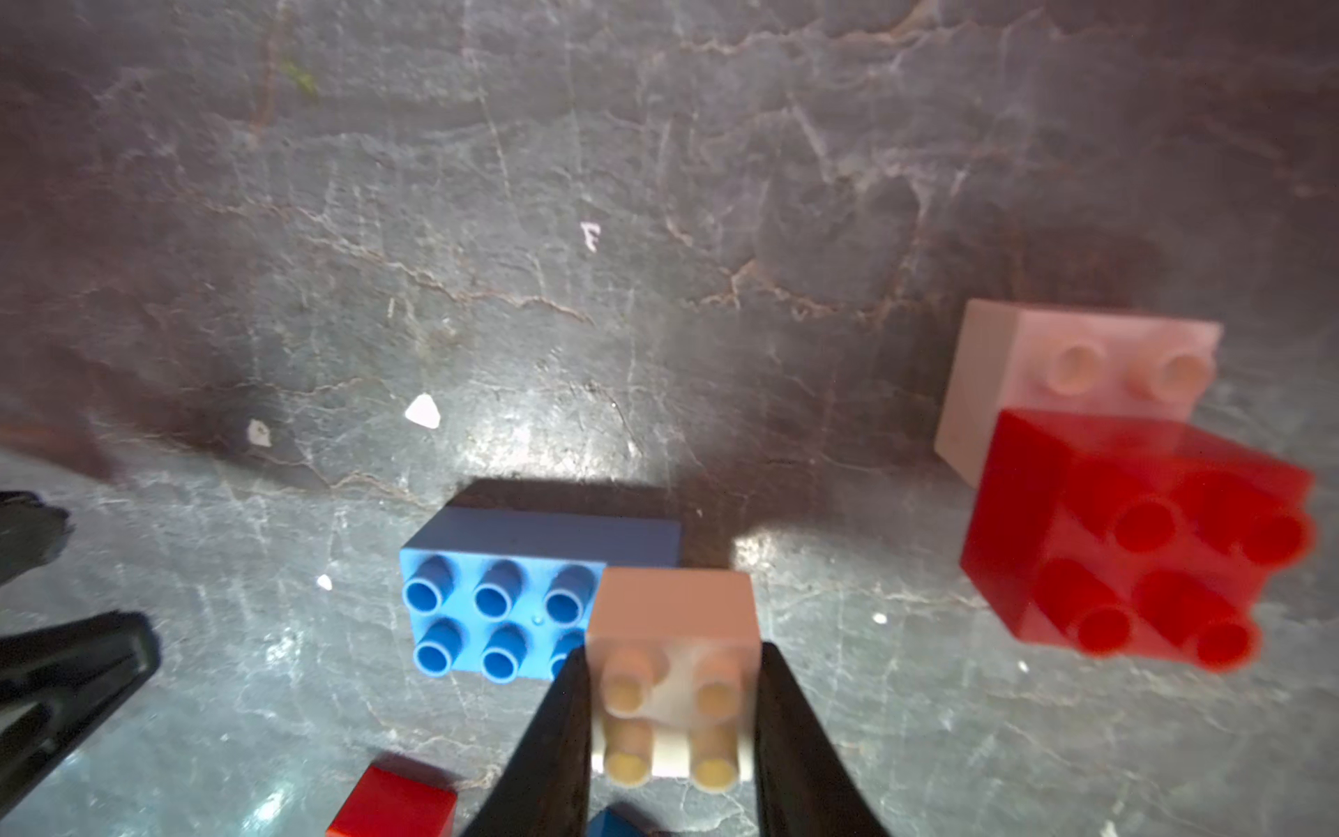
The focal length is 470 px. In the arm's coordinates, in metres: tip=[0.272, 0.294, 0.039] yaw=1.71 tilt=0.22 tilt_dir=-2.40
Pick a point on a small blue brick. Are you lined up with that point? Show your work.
Small blue brick: at (499, 573)
Going straight down, the gripper lands at: (664, 679)
Offset right in the image ≈ -0.038 m
Offset up in the image ≈ 0.014 m
Image right, in the arm's axes = (cos(yaw), sin(yaw)) = (cos(1.71), sin(1.71)) = (-0.139, 0.990)
Image up, in the arm's axes = (-sin(yaw), cos(yaw)) = (-0.990, -0.139)
Move = offset right · image right + offset up · image up = -0.038 · (-0.139, 0.990) + 0.014 · (-0.990, -0.139) = (-0.009, -0.040) m
Target = tip + move = (0.272, 0.294) + (-0.009, -0.040) = (0.263, 0.254) m
Distance to move = √((-0.009)² + (-0.040)²) = 0.041 m
Lined up (within 0.02 m)? 0.041 ≥ 0.02, so no
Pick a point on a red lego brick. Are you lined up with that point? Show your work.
Red lego brick: at (392, 806)
Going straight down, the gripper lands at: (664, 679)
Offset right in the image ≈ -0.091 m
Offset up in the image ≈ -0.080 m
Image right, in the arm's axes = (cos(yaw), sin(yaw)) = (cos(1.71), sin(1.71)) = (-0.139, 0.990)
Image up, in the arm's axes = (-sin(yaw), cos(yaw)) = (-0.990, -0.139)
Move = offset right · image right + offset up · image up = -0.091 · (-0.139, 0.990) + (-0.080) · (-0.990, -0.139) = (0.092, -0.079) m
Target = tip + move = (0.272, 0.294) + (0.092, -0.079) = (0.364, 0.215) m
Distance to move = √(0.092² + (-0.079)²) = 0.121 m
Lined up (within 0.02 m)? 0.121 ≥ 0.02, so no
